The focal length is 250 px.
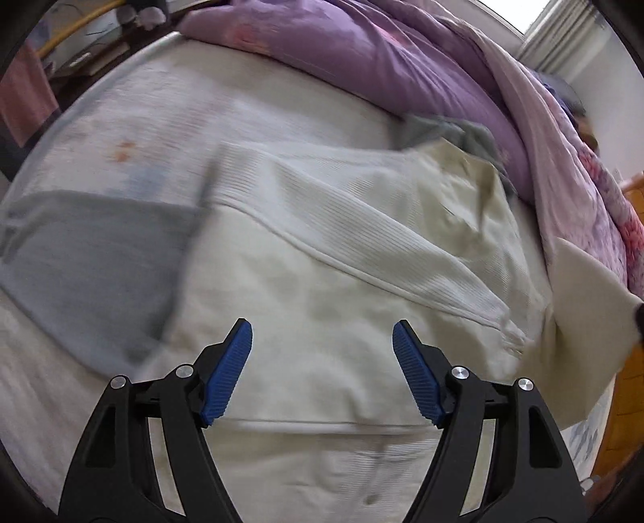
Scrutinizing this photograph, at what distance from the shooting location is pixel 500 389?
0.063 metres

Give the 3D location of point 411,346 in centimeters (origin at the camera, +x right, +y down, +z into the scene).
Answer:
(3.5, 3.6, 9.2)

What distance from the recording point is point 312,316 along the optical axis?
19.2 centimetres

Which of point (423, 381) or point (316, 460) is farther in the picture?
point (316, 460)

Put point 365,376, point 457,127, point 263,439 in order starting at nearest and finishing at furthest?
point 263,439, point 365,376, point 457,127

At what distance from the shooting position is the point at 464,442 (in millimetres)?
43

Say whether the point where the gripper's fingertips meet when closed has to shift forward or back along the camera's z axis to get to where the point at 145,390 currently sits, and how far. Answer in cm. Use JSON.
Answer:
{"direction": "back", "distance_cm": 7.1}

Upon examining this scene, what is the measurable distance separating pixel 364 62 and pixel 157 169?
1.042 feet

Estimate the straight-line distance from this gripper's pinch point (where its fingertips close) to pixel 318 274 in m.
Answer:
0.076

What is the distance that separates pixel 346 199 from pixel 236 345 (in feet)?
0.580

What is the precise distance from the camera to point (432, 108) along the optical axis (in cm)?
29.0

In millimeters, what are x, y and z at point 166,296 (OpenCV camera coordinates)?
(-124, 29, 162)

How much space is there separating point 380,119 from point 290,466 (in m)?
0.409

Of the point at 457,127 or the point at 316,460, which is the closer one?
the point at 316,460

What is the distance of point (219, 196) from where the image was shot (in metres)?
0.199

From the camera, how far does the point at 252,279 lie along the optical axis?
0.186 metres

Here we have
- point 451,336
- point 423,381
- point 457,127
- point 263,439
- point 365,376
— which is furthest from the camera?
point 457,127

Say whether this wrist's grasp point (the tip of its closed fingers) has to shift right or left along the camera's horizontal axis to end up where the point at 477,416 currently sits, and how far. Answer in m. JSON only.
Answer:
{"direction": "right", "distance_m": 0.044}

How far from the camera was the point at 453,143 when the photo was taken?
27.2 cm

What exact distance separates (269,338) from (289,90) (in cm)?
30.5

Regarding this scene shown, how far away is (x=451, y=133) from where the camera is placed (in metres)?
0.273

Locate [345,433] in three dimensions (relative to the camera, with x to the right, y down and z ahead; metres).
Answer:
(0.017, 0.146, 0.168)

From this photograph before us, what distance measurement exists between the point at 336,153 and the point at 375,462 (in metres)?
0.316

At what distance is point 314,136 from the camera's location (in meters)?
0.255

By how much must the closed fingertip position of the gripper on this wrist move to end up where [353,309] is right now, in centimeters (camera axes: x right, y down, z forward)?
(2.4, 0.8, 7.2)

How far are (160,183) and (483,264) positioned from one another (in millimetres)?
357

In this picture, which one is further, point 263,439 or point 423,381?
point 263,439
